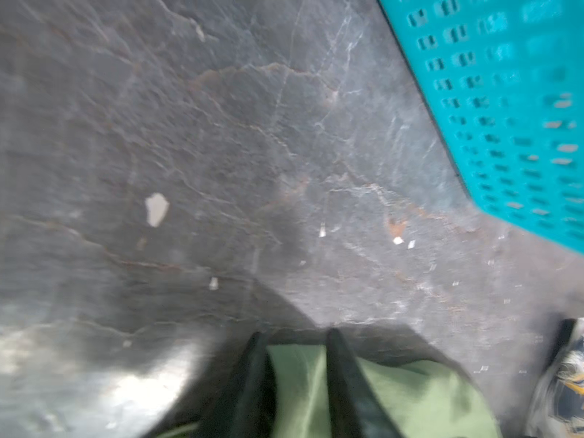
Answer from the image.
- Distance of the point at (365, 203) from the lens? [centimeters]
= 13.1
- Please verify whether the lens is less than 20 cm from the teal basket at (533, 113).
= Yes
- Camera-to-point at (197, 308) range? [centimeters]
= 9.7
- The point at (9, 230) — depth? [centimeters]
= 6.8
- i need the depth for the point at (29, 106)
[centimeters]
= 6.5
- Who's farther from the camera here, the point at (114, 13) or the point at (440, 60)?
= point at (440, 60)
